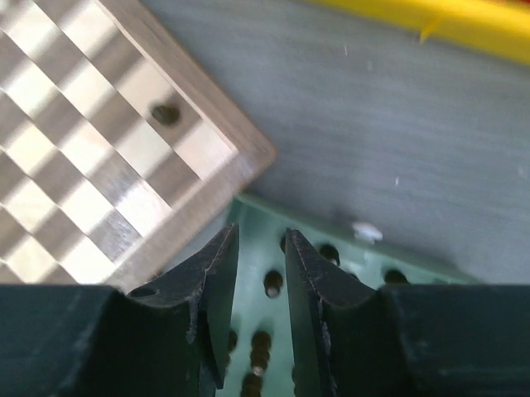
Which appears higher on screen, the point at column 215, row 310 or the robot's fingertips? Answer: the robot's fingertips
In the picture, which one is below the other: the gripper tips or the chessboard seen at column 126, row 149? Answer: the gripper tips
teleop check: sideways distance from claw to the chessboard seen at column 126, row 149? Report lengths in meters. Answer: 0.098 m to the left
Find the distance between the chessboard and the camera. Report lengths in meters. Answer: about 0.231 m
